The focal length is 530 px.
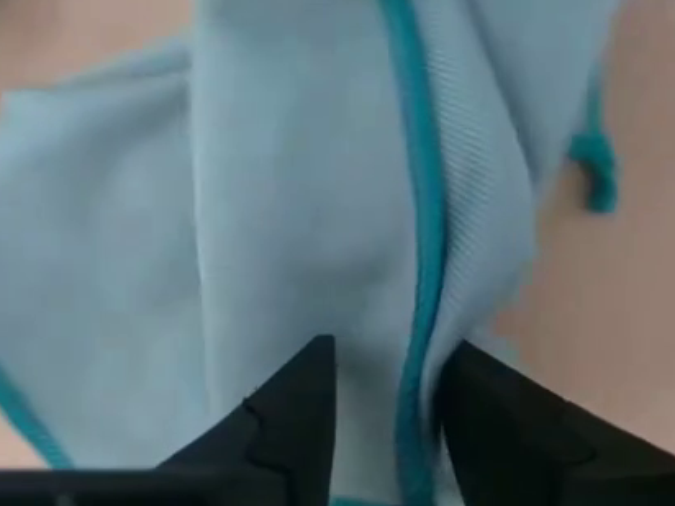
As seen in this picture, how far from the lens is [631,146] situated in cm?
15.9

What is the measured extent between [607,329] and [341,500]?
0.10m

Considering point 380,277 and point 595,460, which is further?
point 380,277

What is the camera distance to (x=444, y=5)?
0.372 ft

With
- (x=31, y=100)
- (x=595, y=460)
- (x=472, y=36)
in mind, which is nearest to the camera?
(x=595, y=460)

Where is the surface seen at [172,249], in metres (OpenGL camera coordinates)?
(-0.046, 0.001, -0.150)

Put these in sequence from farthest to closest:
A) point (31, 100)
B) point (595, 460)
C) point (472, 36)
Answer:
point (31, 100) > point (472, 36) > point (595, 460)

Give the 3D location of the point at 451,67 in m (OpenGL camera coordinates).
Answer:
(0.024, 0.038, -0.110)

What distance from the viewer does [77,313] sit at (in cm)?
15.2

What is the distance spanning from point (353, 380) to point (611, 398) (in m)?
0.10

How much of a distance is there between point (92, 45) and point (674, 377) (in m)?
0.20

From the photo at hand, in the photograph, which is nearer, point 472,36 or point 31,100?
point 472,36

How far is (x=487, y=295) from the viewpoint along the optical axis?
0.11m

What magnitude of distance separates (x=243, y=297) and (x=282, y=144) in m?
0.04

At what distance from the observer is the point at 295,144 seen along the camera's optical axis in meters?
0.12

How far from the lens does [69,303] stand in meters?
0.15

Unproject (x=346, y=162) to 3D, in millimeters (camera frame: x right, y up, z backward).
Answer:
(2, 20, -117)

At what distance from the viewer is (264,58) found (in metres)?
0.12

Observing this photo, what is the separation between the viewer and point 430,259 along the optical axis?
4.21 inches

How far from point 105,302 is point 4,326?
1.17 inches

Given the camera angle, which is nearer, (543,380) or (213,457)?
(213,457)

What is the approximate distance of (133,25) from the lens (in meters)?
0.16

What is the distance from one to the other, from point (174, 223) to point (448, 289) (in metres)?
0.08
